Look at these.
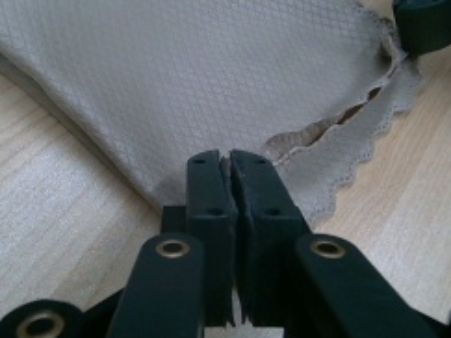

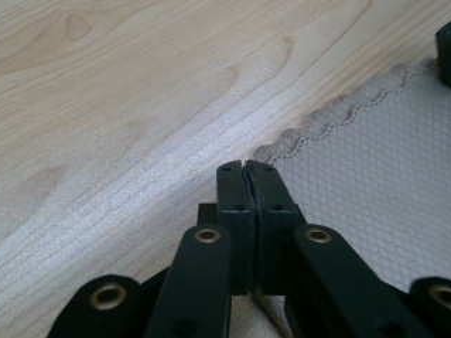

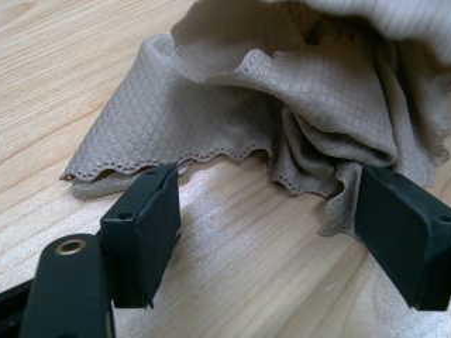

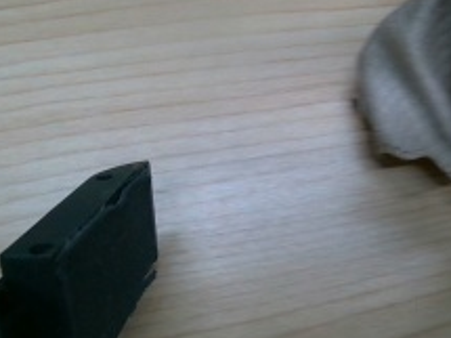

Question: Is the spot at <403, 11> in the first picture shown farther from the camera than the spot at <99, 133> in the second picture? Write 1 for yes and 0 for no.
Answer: 1

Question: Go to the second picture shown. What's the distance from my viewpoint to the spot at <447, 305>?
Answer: 5.5 cm.

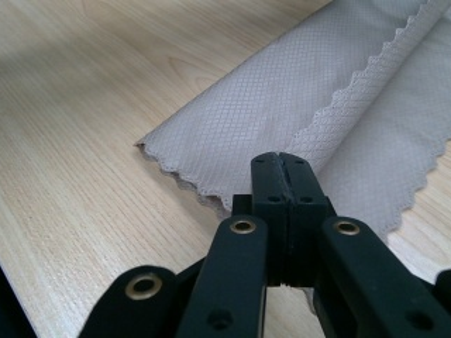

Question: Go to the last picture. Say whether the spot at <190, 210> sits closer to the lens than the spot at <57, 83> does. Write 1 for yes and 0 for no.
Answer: 1

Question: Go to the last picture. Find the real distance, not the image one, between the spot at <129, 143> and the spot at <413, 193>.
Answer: 15.1 cm.

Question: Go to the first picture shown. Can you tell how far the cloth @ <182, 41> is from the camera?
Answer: 13.1 cm.

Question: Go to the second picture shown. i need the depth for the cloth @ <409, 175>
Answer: 11.1 cm.

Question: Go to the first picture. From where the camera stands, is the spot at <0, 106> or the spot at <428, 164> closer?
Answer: The spot at <0, 106>.

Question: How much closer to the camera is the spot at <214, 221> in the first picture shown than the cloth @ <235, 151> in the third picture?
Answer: 4.2 cm.

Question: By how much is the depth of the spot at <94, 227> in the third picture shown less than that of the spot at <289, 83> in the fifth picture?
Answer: 7.9 cm.

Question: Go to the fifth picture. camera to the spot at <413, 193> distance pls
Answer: 14.0 cm.

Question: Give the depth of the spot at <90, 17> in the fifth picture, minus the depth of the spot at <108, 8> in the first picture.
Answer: 13.1 cm.

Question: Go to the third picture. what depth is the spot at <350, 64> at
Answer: 8.7 cm.

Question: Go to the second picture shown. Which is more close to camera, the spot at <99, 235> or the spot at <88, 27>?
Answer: The spot at <99, 235>.

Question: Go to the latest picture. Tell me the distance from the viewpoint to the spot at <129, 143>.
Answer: 17.7 cm.

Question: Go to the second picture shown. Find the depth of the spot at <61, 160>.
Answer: 11.2 cm.

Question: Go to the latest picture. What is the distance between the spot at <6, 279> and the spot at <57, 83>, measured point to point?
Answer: 12.8 cm.

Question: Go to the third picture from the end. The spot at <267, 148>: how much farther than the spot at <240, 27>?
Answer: 2.6 cm.

